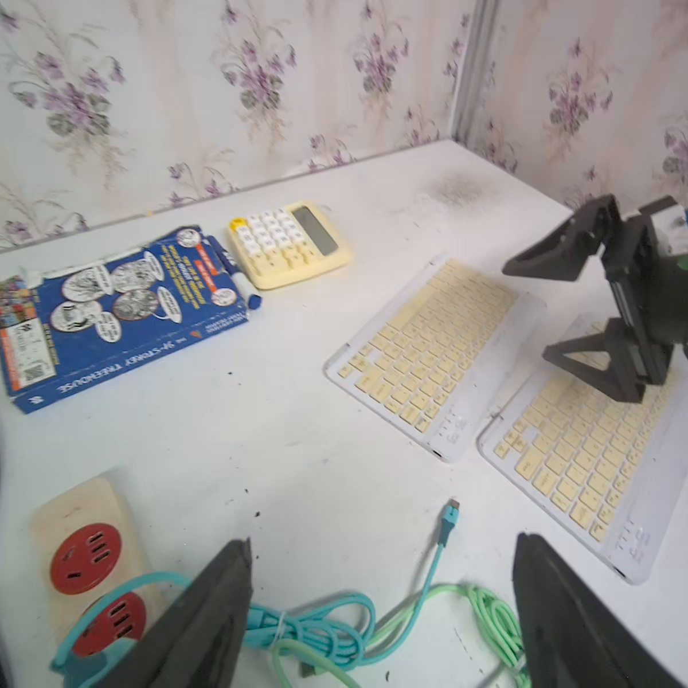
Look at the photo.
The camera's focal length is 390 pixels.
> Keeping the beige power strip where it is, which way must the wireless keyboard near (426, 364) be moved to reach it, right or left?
left
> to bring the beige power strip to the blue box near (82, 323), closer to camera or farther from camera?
farther
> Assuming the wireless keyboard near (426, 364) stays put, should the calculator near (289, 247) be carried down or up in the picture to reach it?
down
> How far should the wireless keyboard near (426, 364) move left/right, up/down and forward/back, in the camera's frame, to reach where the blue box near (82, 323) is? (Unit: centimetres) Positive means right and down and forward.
-31.3, -3.7, -4.0
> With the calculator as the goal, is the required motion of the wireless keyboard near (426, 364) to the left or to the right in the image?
left
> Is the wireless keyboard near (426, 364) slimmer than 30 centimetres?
Yes.
